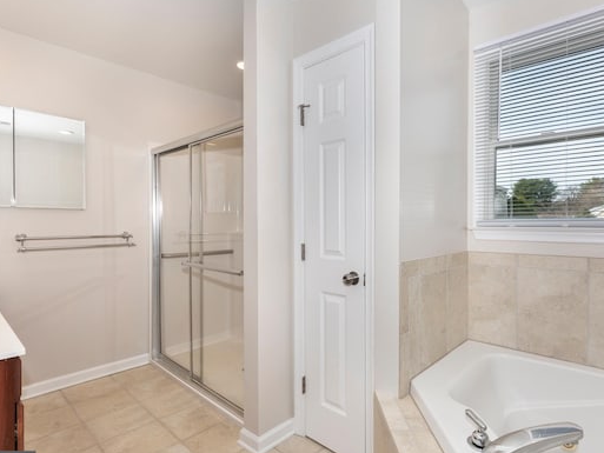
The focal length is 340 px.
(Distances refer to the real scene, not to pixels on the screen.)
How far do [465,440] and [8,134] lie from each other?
313 centimetres

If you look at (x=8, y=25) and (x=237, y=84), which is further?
(x=237, y=84)

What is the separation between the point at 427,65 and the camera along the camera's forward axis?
64.7 inches

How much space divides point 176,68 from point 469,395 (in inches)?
124

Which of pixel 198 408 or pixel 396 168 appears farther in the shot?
pixel 198 408

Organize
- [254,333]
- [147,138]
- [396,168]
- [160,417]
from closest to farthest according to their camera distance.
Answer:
[396,168] → [254,333] → [160,417] → [147,138]

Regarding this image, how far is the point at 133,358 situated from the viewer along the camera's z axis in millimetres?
3002

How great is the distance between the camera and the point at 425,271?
165cm

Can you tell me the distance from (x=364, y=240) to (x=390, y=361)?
0.57m

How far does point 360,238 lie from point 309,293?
48 cm

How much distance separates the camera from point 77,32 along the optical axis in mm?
2445

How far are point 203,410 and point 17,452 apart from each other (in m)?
1.13

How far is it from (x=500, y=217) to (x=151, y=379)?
2778 millimetres

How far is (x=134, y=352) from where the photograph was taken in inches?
119

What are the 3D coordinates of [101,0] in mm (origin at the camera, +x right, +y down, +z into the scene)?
(-1158, -1321, 2105)

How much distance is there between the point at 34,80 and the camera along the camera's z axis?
8.38ft

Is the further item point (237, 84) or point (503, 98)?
point (237, 84)

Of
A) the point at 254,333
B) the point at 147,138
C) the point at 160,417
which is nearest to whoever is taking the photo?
the point at 254,333

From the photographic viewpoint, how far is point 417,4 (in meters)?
1.56

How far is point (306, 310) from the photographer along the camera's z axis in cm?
193

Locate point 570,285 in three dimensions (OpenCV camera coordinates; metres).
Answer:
(1.39, 0.30, 1.64)

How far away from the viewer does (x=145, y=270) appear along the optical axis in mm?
3066

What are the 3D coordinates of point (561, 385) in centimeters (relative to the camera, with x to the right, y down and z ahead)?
(128, 78, 157)
